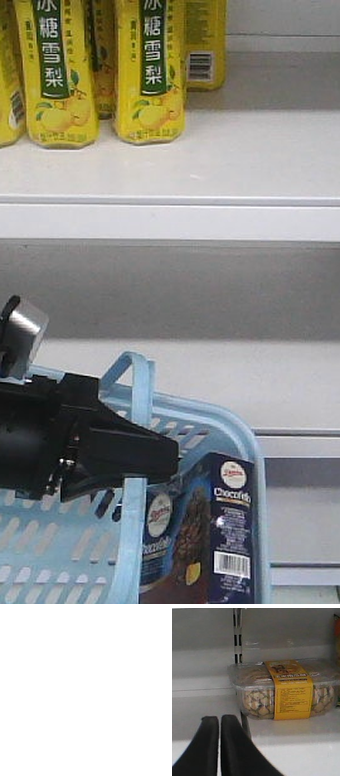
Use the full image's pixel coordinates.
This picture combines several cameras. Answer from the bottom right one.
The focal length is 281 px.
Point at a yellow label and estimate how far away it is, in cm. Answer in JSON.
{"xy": [286, 688], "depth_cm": 55.1}
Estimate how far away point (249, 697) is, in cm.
58.2
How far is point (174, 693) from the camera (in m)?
0.74
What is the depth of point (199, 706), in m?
0.69
